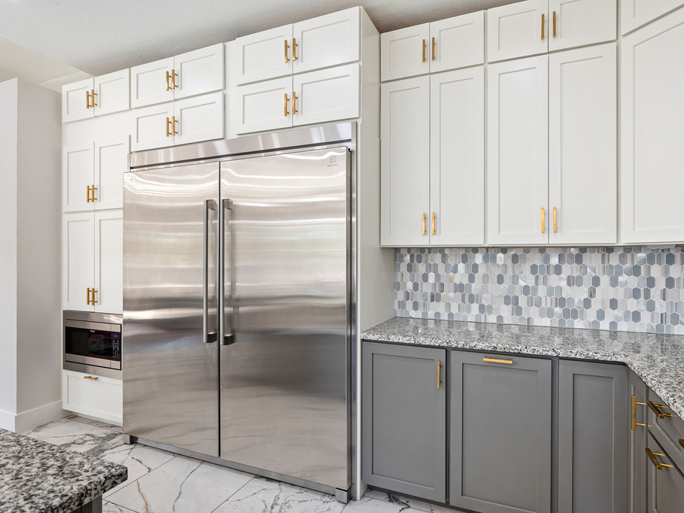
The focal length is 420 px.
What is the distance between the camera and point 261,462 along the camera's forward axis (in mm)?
2333

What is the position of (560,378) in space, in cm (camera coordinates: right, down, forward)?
(95, 53, 180)

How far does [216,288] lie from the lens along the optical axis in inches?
95.1

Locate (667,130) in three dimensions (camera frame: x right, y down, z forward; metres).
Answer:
(1.40, -0.54, 1.77)

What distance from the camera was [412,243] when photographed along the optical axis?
2357 mm

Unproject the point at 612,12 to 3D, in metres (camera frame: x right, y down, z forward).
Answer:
(1.27, -1.14, 1.94)

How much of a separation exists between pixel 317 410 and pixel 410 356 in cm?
57

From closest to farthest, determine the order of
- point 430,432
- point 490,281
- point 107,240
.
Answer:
point 430,432
point 490,281
point 107,240

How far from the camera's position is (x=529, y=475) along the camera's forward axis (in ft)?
6.12

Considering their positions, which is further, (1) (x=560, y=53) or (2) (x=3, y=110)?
(2) (x=3, y=110)

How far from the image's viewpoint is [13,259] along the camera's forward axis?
9.85 ft

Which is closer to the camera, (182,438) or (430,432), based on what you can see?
(430,432)

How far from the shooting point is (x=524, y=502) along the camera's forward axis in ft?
6.16

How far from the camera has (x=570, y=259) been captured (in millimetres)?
2311

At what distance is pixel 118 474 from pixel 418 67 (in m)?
2.29

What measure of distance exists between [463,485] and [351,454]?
561 mm

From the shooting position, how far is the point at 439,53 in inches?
89.8

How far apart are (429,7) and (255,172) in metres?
1.35

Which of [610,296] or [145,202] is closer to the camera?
[610,296]

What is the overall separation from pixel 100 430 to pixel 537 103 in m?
3.54

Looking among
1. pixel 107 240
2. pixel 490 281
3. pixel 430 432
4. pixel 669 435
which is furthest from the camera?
pixel 107 240

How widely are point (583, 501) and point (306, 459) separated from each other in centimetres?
130

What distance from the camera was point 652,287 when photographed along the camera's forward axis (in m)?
2.14
